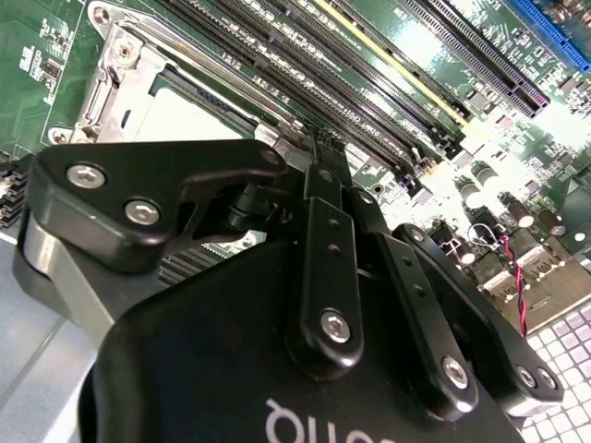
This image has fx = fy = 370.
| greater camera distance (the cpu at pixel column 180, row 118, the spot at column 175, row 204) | the cpu at pixel column 180, row 118 |
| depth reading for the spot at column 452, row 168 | 143 mm |
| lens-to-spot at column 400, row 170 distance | 153 mm |
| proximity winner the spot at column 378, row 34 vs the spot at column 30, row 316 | the spot at column 378, row 34 |
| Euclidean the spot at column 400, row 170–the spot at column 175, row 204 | 102 mm |
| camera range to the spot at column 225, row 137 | 148 mm |
